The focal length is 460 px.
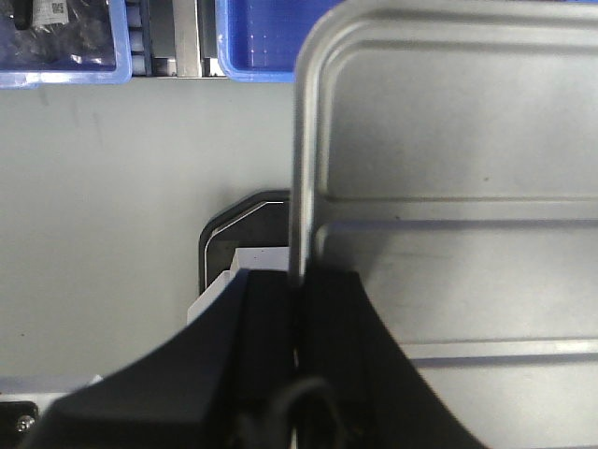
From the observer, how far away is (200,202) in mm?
999

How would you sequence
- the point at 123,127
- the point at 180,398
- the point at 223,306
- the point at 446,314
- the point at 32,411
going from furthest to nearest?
the point at 123,127 → the point at 32,411 → the point at 446,314 → the point at 223,306 → the point at 180,398

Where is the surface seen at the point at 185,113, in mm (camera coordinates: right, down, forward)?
(-214, -190, 966)

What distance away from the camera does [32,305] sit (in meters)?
1.041

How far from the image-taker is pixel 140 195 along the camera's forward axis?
0.976m

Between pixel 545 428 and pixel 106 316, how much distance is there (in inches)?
39.94

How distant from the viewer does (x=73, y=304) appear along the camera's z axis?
3.310 ft

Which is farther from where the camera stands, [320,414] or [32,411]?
[32,411]

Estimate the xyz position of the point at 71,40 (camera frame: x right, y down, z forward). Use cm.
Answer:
(-27.7, -21.0, 59.4)

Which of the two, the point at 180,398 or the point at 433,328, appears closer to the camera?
the point at 180,398

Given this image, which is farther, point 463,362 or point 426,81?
point 463,362

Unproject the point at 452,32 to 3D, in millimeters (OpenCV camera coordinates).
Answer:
(39, -41, 111)

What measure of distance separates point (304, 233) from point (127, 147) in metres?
0.921

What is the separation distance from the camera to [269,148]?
1.023 metres

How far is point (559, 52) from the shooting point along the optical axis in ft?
0.386

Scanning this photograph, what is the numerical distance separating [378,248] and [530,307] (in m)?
0.056

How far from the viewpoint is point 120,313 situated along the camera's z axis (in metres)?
1.053

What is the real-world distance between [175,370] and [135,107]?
958mm

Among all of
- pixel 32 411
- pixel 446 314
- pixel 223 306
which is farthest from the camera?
pixel 32 411

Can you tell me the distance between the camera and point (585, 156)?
0.419ft

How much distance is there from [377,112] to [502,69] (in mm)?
34

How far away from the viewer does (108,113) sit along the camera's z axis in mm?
960

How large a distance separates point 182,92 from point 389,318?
89.4 cm
